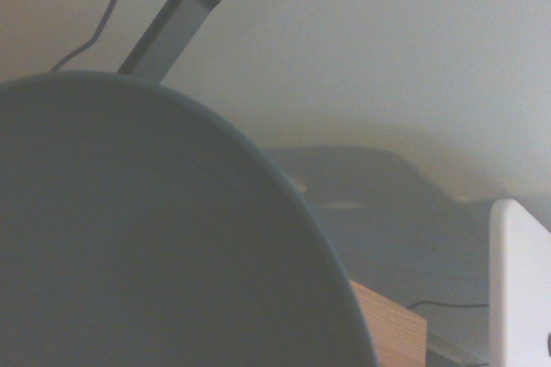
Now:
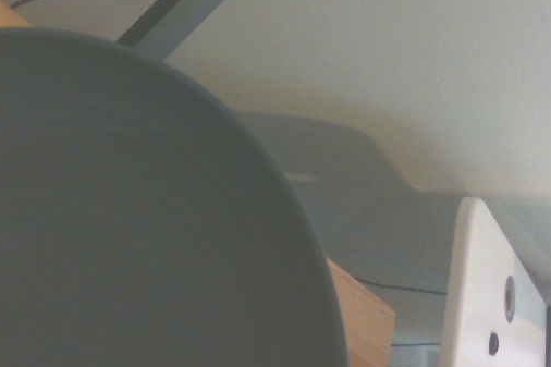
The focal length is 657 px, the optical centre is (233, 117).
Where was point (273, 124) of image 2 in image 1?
[303, 157]
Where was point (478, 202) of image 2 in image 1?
[511, 203]
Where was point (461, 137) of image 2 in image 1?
[485, 142]
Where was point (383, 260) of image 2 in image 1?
[451, 279]
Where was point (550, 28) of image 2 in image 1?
[533, 23]
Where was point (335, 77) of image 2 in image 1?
[347, 102]
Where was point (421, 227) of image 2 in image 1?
[477, 239]
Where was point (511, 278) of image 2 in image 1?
out of view
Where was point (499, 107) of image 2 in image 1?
[511, 106]
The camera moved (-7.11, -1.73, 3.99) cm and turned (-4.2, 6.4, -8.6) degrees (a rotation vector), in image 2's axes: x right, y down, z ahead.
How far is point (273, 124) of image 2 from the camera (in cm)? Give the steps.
Same point in image 1: (303, 157)
Lens distortion: small
Without the rotation = (303, 157) rotated by (4.2, -6.4, 8.6) degrees = (226, 113)
Parallax in x = 226 - 273 = -47 px
Pixels from centre = 226 - 233 = -7 px
Depth = (focal length * move right - pixels from centre * move ahead) / parallax = (657 * (-7.11) - (-7) * 3.99) / (-47) = (-4671.27 - (-27.93)) / (-47) = -4643.34 / (-47) = 98.8 cm
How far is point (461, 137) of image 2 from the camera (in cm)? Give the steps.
Same point in image 1: (485, 142)
Lens distortion: small
Without the rotation = (485, 142) rotated by (4.2, -6.4, 8.6) degrees = (401, 125)
Parallax in x = 401 - 461 = -60 px
Pixels from centre = 401 - 233 = 168 px
Depth = (focal length * move right - pixels from centre * move ahead) / parallax = (657 * (-7.11) - 168 * 3.99) / (-60) = (-4671.27 - 670.32) / (-60) = -5341.59 / (-60) = 89.0 cm
